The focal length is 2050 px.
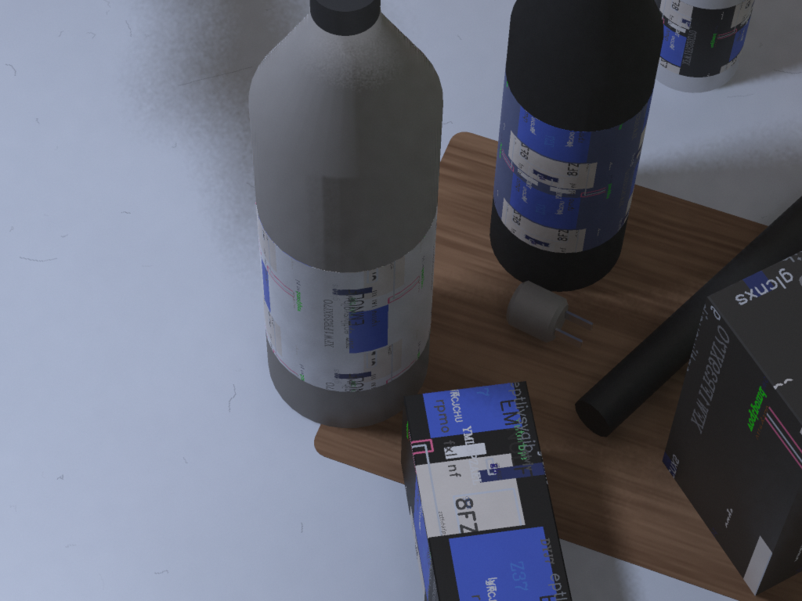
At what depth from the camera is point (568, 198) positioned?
107.0 centimetres

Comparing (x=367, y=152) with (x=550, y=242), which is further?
(x=550, y=242)

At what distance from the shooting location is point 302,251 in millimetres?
962

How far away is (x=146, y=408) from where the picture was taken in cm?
110.5

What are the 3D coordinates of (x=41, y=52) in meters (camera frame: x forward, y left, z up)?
(1.233, 0.216, 0.149)

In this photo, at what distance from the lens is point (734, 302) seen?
0.949 metres

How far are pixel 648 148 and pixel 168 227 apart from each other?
0.931ft

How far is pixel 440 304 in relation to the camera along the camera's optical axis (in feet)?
3.749

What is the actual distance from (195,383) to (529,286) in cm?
18.9

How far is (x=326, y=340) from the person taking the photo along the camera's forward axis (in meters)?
1.024

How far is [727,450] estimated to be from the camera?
3.296 feet

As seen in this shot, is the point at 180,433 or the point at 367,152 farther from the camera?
the point at 180,433

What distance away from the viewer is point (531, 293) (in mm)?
1114

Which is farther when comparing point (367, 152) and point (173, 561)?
point (173, 561)

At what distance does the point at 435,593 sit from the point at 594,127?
0.797 feet

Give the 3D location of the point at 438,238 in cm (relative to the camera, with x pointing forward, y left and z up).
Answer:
(116.6, -2.1, 3.5)

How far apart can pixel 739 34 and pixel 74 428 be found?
44.4cm

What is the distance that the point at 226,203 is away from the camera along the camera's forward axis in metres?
1.177

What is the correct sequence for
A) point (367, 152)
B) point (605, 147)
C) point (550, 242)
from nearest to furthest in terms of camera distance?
point (367, 152), point (605, 147), point (550, 242)

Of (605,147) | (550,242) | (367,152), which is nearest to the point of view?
(367,152)

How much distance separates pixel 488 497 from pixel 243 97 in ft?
1.104

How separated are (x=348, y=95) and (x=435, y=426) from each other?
8.15 inches

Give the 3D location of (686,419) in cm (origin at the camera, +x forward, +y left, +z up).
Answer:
(103.6, -14.4, -6.0)
